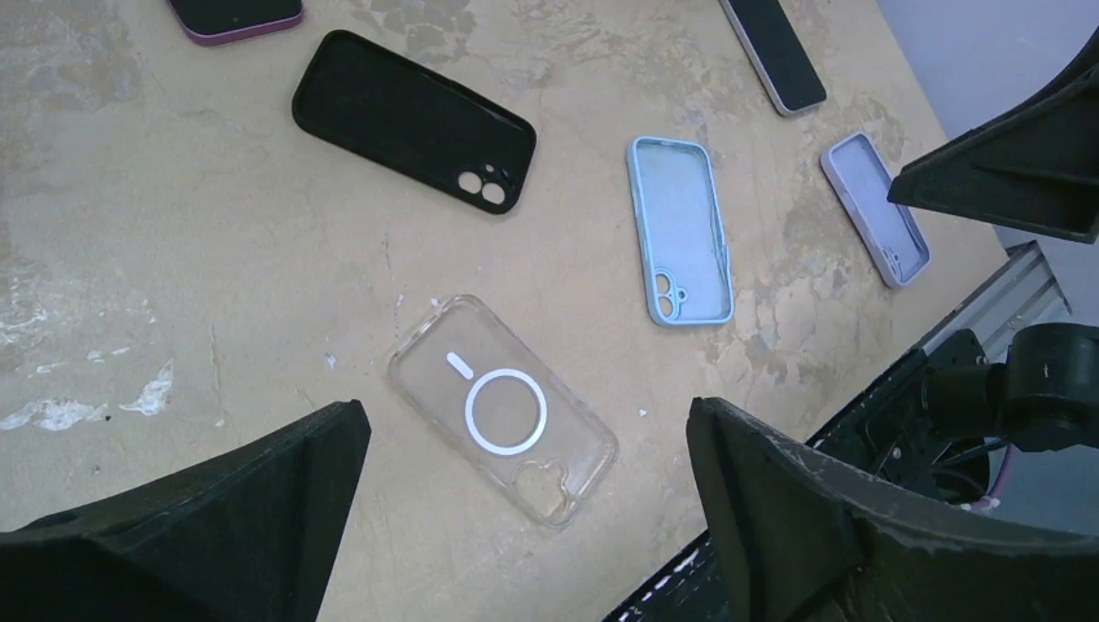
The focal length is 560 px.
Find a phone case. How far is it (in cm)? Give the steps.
Location: (379, 106)
Edge pixels: (306, 72), (526, 174)
Apparent span = √((526 - 306)² + (174 - 72)²) = 242 px
Real span ≈ 15.2 cm
Distance from the camera = focal length × real span / apparent span = 560 × 15.2 / 242 = 35.2 cm
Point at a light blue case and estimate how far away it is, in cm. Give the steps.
Location: (681, 232)
Edge pixels: (668, 139), (694, 324)
Apparent span = √((694 - 668)² + (324 - 139)²) = 187 px
Real span ≈ 15.4 cm
Distance from the camera = focal length × real span / apparent span = 560 × 15.4 / 187 = 46.1 cm
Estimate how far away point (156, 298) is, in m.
0.292
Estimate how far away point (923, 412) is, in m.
0.496
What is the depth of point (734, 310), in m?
0.443
